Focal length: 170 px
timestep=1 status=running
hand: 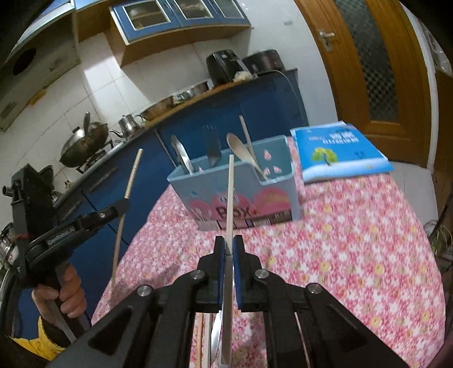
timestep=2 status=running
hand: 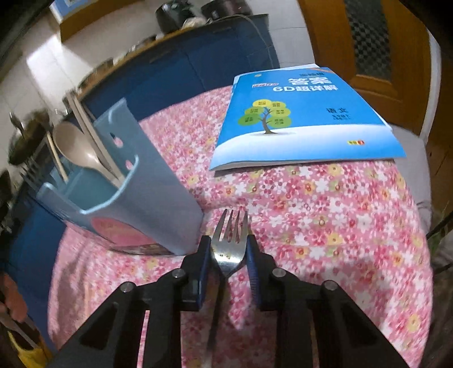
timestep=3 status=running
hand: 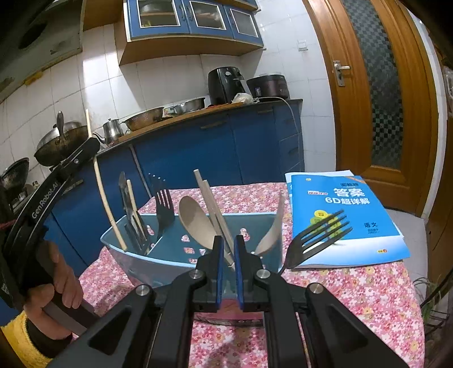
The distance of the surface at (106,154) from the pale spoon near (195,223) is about 20.4 in.
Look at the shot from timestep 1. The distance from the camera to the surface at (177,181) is 10.2 in.
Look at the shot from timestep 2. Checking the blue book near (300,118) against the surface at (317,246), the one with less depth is the surface at (317,246).
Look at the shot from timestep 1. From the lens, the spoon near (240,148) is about 9.9 in away.
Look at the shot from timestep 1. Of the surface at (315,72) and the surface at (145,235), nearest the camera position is the surface at (145,235).
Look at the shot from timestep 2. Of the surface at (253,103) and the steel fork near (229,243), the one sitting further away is the surface at (253,103).
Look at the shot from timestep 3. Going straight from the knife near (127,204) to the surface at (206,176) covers 22.9 in.
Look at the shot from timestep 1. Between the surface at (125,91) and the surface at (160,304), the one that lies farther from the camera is the surface at (125,91).
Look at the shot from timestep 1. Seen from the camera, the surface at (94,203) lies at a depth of 20.6 in.
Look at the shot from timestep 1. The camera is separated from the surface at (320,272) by 6.6 in.
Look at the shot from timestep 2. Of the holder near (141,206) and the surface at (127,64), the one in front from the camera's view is the holder near (141,206).
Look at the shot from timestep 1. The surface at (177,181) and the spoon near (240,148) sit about 4.2 in from each other.
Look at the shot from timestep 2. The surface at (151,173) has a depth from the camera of 4.2 in.
